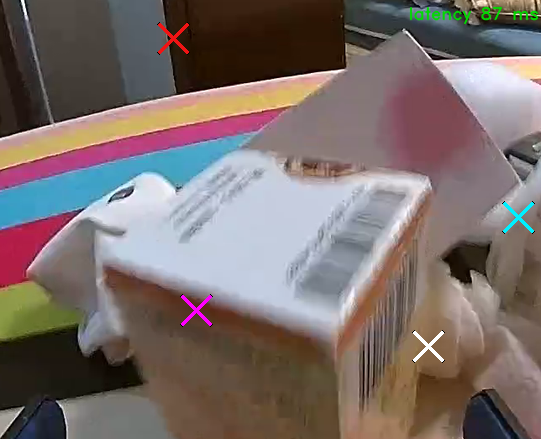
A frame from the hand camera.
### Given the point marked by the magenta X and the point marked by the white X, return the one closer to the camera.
Closer: the point marked by the magenta X

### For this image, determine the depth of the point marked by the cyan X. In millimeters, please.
Looks like 164 mm.

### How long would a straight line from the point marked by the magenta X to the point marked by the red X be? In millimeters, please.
Roughly 693 mm in a straight line.

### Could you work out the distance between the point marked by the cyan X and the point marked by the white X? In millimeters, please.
It's about 55 mm.

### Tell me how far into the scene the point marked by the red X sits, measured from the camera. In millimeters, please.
It's about 709 mm away.

